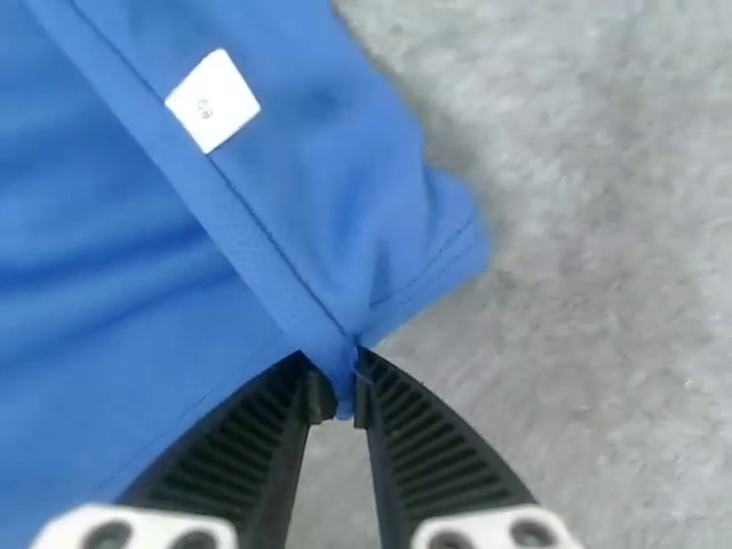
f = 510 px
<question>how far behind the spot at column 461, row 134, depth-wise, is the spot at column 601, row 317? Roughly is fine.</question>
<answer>3 cm</answer>
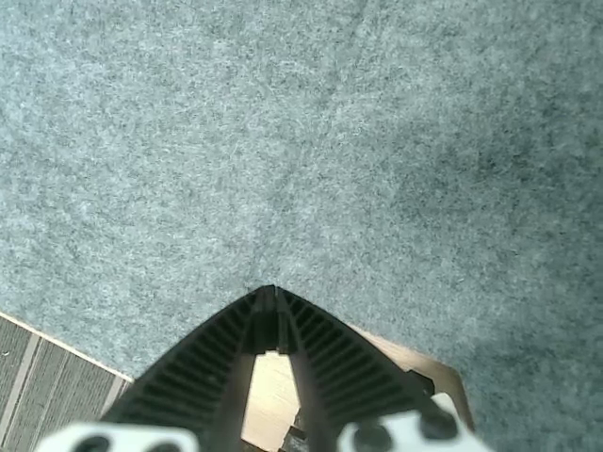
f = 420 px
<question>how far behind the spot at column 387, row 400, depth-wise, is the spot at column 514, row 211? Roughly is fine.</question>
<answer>13 cm</answer>
